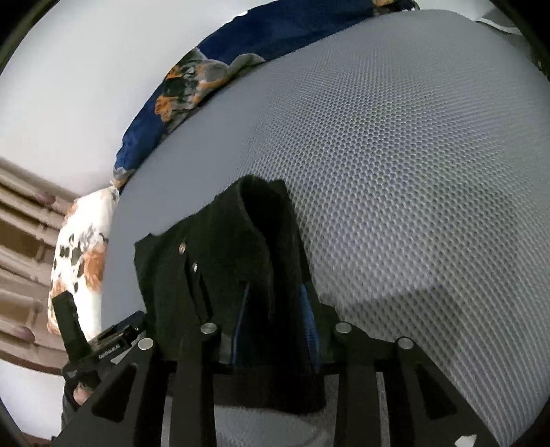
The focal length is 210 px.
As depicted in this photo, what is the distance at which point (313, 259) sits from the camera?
159mm

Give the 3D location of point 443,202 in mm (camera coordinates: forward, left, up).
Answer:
(114, -121, 22)

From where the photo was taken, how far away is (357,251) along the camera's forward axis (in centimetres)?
14.2

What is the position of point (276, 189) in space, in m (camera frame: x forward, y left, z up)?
(0.193, -0.003, 0.040)

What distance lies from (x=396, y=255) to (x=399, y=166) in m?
0.072

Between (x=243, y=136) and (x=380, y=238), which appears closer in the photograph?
(x=380, y=238)

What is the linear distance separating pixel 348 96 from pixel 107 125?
2.476 feet

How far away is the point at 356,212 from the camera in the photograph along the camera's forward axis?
151 mm

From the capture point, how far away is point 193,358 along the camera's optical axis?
61 millimetres

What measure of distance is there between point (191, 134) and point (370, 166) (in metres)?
0.376

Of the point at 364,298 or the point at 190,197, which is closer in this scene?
the point at 364,298

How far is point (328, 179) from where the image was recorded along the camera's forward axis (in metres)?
0.174

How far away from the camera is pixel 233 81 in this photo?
1.240 ft

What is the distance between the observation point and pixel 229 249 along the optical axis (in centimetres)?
15.6

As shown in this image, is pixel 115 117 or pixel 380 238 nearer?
pixel 380 238

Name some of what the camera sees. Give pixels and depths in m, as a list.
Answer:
- pants (248, 248): 0.147 m

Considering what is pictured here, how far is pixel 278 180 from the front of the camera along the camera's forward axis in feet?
0.662

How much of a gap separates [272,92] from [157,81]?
397 millimetres
